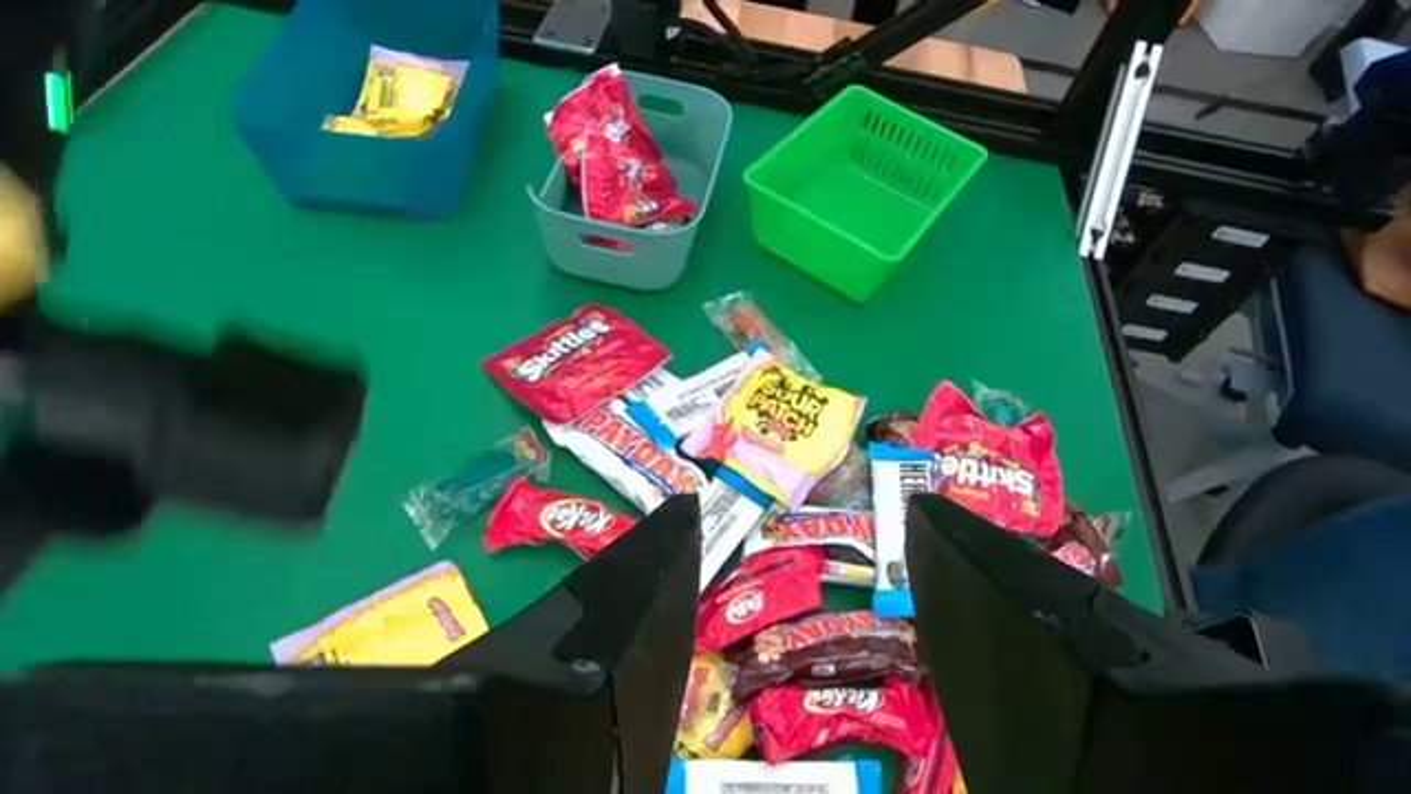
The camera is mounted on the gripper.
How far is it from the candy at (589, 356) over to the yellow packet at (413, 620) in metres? 0.165
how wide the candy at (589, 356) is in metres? 0.083
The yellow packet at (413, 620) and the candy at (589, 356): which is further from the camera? candy
